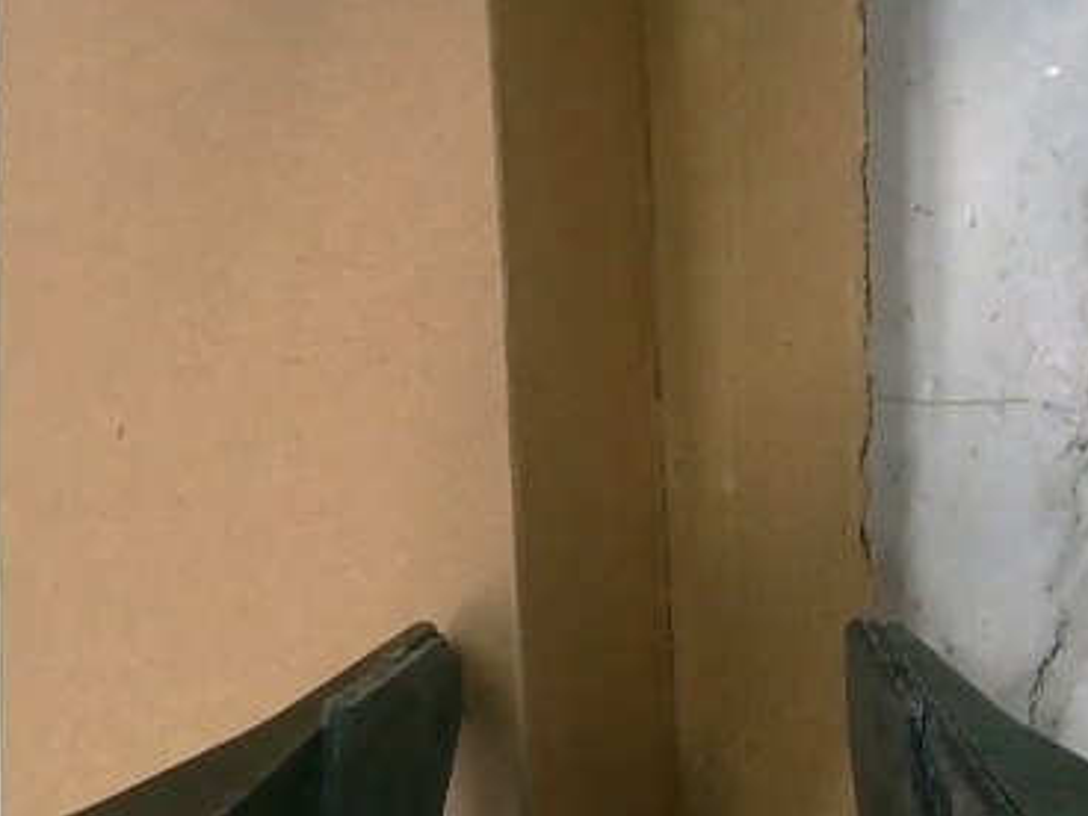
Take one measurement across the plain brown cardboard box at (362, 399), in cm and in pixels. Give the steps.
Actual span: about 13.1 cm
Opposite edges: (1, 399), (864, 399)
Span in pixels = 864 - 1 = 863 px
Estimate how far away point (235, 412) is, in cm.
16.3
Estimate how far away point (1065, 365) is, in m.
0.17
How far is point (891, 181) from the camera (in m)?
0.18
